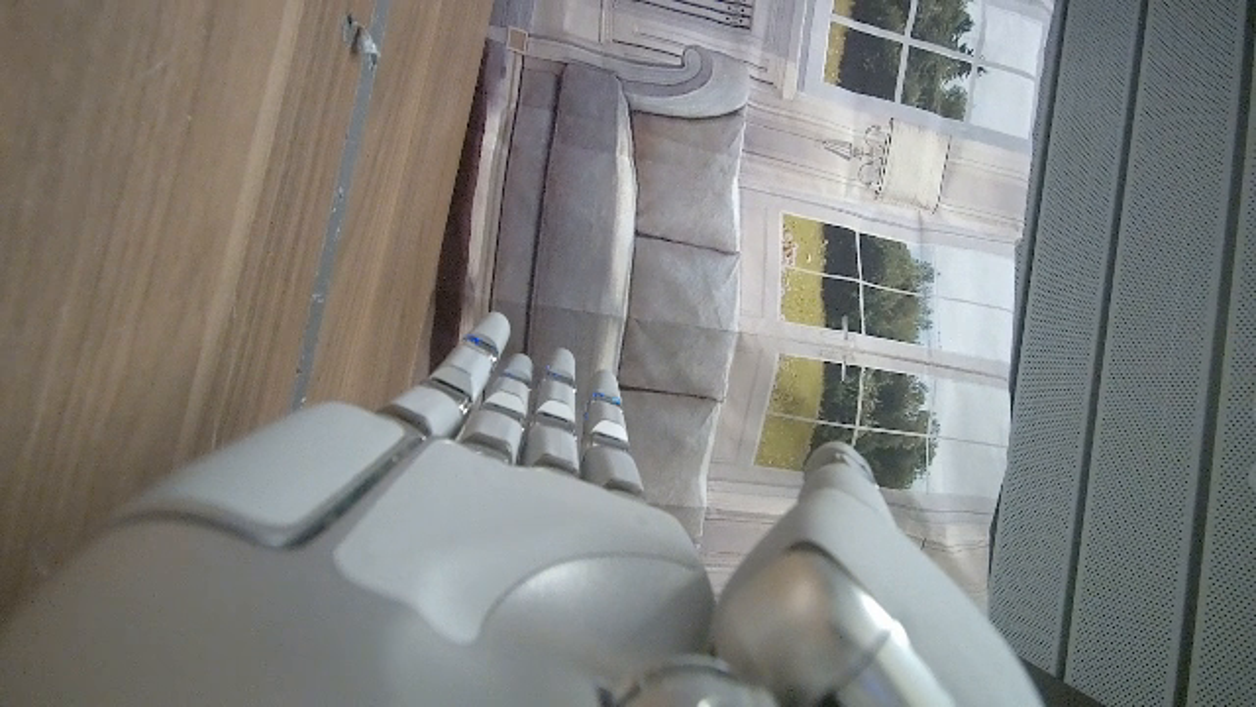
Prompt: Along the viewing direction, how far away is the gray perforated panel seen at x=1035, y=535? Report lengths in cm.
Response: About 113.3 cm.

